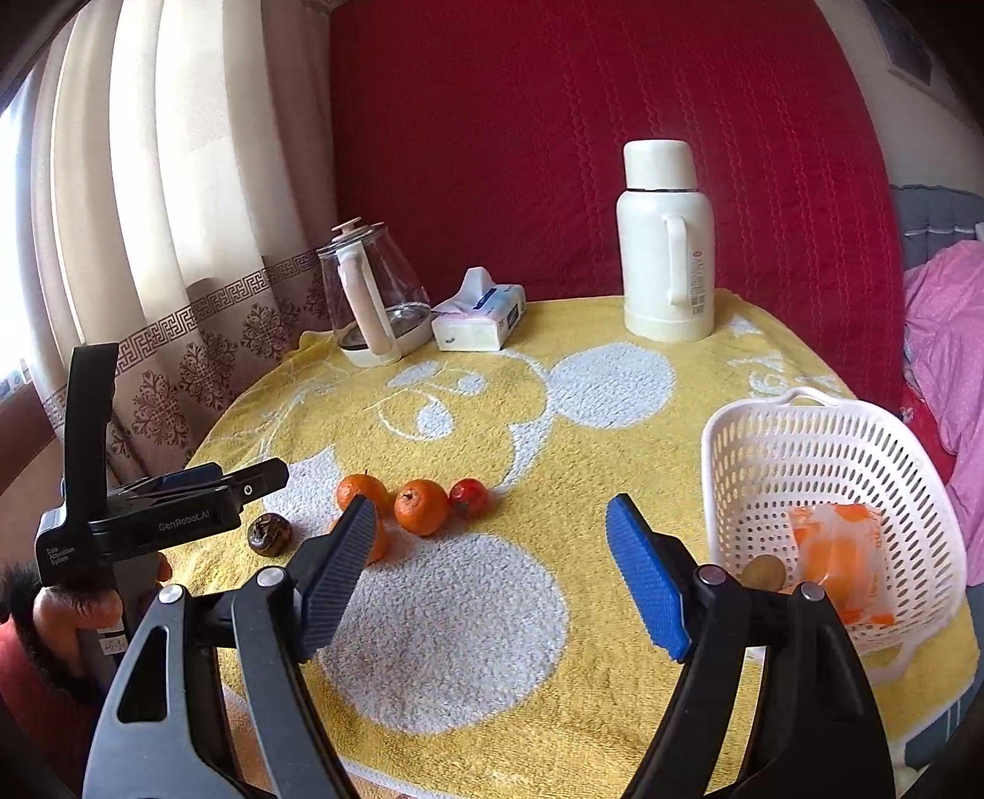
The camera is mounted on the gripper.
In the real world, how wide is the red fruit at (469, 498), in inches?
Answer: About 1.0 in, judging by the image.
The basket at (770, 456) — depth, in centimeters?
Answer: Close to 19.2 cm.
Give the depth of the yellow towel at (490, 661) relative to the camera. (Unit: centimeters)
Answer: Around 16.8 cm.
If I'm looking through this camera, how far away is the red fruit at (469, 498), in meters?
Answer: Depth: 0.252 m.
